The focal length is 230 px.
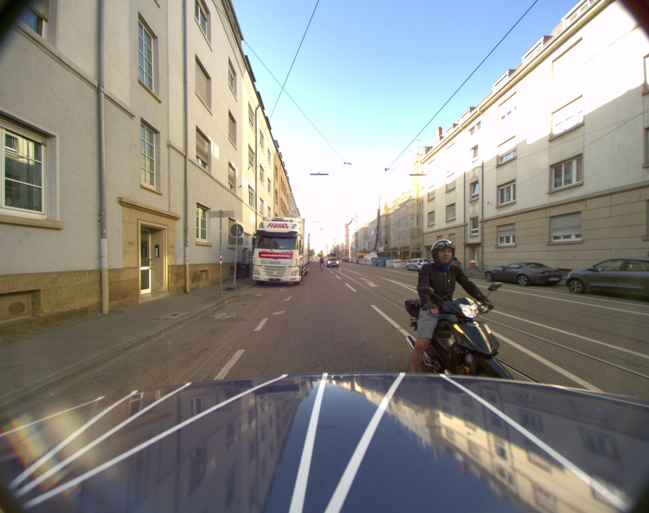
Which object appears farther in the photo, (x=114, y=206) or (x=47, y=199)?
(x=114, y=206)

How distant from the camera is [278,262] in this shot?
11483 mm

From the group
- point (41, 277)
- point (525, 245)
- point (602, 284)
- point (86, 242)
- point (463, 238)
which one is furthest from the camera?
point (463, 238)

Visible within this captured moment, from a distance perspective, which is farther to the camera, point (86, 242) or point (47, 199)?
point (86, 242)

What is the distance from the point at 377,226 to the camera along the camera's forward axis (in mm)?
45038

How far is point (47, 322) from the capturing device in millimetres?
4459

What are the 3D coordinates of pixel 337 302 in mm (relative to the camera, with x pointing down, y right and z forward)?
(1579, 432, 8222)

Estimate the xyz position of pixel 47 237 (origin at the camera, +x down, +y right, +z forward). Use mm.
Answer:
(-423, -5416, 4439)

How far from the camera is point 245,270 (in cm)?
1490

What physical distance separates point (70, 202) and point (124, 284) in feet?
7.70

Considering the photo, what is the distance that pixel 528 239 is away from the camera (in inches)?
622

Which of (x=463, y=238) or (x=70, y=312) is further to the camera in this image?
(x=463, y=238)

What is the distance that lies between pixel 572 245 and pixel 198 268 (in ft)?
65.9

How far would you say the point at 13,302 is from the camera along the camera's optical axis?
4070mm

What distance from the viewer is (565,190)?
13.4 m

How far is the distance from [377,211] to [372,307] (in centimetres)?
4241

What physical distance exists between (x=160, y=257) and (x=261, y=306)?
12.7ft

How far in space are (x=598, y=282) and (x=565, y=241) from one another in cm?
639

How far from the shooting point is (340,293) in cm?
1030

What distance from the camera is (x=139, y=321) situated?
5572 mm

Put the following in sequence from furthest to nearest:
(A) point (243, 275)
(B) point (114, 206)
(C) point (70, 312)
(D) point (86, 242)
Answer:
(A) point (243, 275), (B) point (114, 206), (D) point (86, 242), (C) point (70, 312)

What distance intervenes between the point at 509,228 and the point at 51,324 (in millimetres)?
23765

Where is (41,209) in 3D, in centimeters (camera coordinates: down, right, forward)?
(-98, -563, 451)
